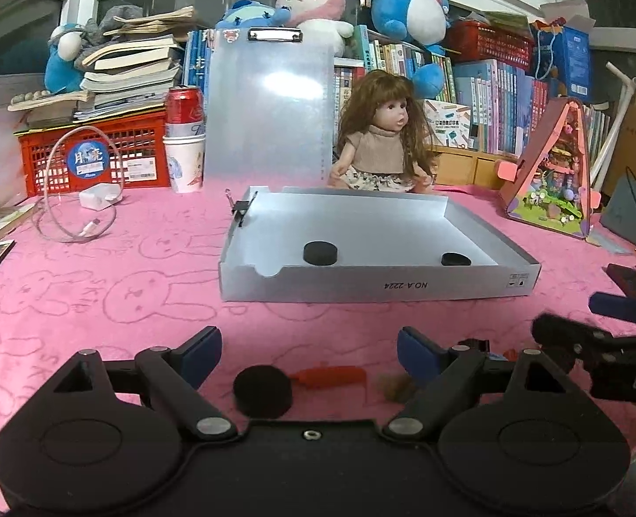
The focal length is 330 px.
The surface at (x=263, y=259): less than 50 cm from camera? yes
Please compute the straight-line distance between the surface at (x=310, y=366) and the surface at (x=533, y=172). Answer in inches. 20.2
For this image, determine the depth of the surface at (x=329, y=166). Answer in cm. 55.0
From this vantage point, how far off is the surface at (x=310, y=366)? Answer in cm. 20.1
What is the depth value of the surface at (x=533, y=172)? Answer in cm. 46.8
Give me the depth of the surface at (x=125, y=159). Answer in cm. 53.2
